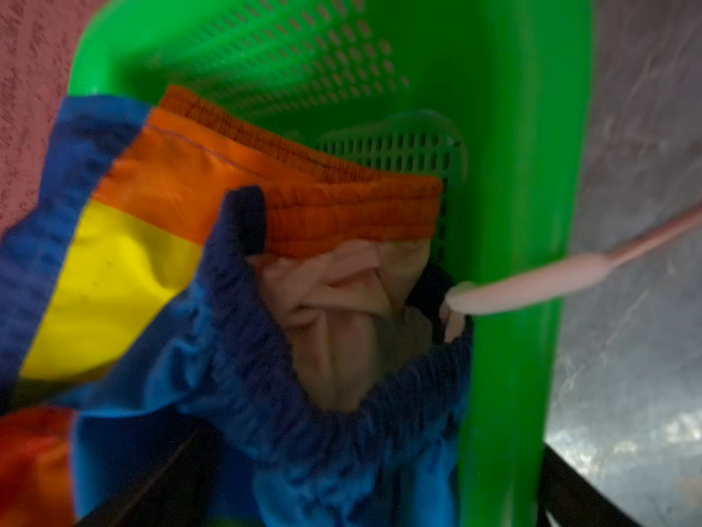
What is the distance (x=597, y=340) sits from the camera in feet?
0.461

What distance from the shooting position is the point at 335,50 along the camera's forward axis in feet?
0.413

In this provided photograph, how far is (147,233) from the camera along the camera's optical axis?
10.8 centimetres

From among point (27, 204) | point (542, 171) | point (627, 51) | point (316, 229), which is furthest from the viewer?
point (27, 204)

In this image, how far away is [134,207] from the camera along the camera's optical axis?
0.357ft

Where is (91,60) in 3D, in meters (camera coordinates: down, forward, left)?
(-0.100, 0.151, 0.137)

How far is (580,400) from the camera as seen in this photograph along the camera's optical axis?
0.482 feet

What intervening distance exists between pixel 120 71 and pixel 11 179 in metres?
0.298

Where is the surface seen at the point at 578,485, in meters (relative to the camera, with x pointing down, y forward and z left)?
(0.044, 0.064, -0.049)

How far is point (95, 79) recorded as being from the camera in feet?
0.514

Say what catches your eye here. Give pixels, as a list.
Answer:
- pale cord [593, 269]

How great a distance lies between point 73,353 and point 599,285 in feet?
0.733

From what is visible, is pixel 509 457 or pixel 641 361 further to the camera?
pixel 641 361

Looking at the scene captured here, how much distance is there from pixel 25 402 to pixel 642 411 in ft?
0.852

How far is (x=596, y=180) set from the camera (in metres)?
0.133

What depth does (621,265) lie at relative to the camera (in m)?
0.131

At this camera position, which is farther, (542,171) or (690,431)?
(690,431)

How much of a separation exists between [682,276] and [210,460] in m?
0.188
